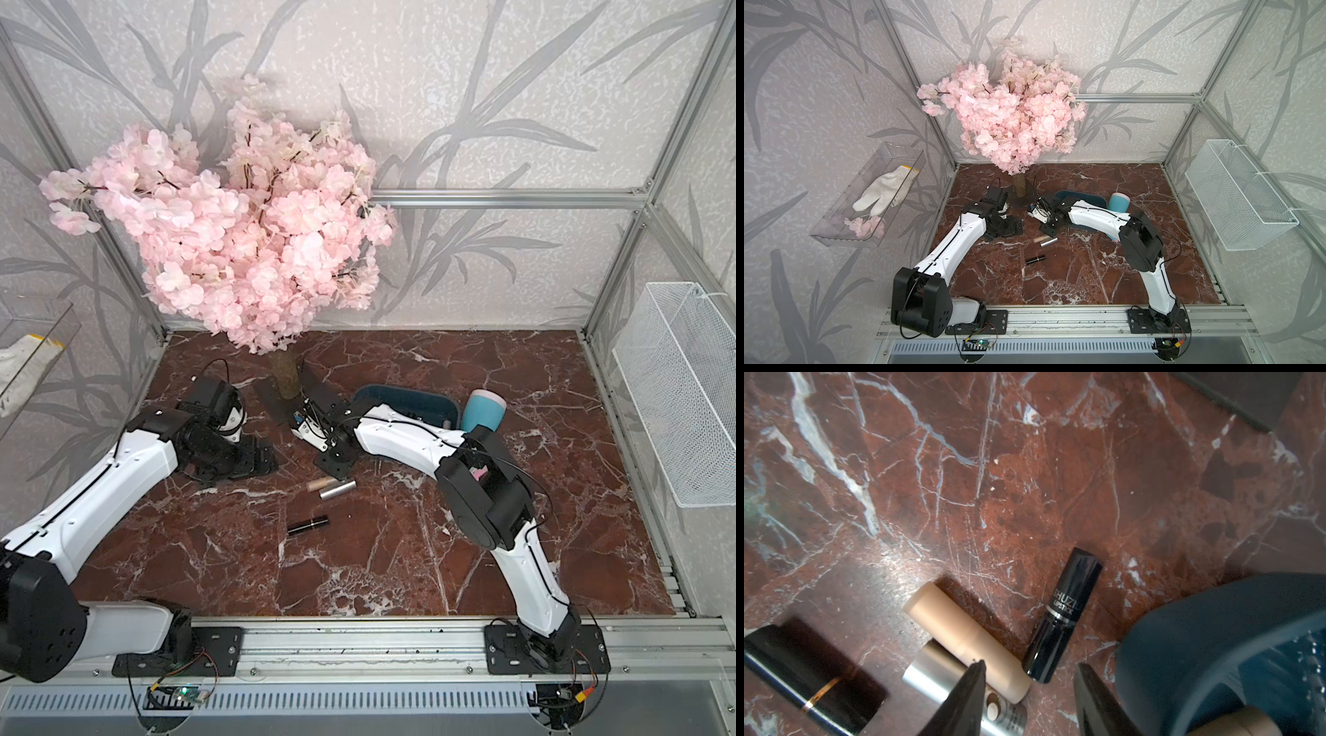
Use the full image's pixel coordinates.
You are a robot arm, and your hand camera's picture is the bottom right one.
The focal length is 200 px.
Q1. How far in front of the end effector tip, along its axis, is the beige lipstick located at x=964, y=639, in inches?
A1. Approx. 0.9 inches.

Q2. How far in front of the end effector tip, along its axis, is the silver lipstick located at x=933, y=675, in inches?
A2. Approx. 0.5 inches.

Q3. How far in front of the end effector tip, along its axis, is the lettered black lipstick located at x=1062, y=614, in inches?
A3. Approx. 1.1 inches.

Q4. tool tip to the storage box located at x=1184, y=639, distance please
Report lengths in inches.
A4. About 2.8 inches straight-line.

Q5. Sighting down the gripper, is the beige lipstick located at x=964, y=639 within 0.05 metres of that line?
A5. yes

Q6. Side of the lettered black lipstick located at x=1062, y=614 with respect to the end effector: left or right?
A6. My answer: right.

